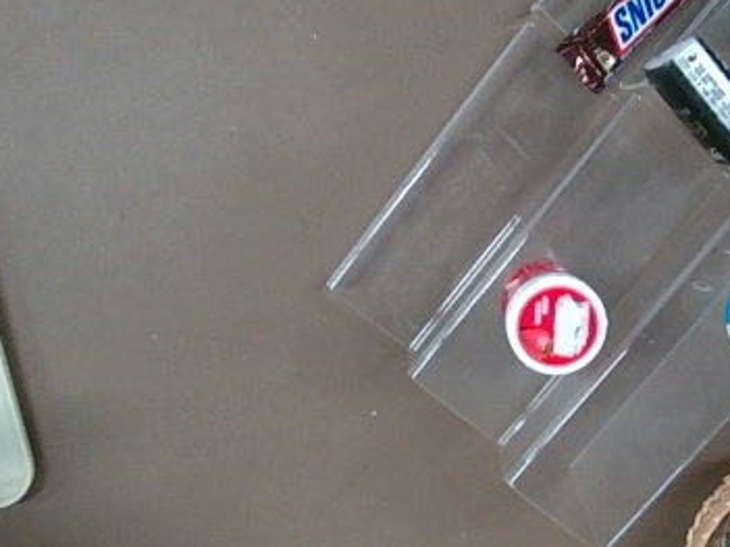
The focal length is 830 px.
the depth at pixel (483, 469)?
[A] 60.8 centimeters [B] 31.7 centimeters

A

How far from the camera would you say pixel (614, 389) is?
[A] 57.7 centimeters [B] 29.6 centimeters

A

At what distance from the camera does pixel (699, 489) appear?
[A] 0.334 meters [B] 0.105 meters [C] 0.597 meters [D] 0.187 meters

C

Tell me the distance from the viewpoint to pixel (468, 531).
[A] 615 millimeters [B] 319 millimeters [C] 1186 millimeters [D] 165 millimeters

A

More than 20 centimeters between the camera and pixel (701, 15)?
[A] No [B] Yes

B

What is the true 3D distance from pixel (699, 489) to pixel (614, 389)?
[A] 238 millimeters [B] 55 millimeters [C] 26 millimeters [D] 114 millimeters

D

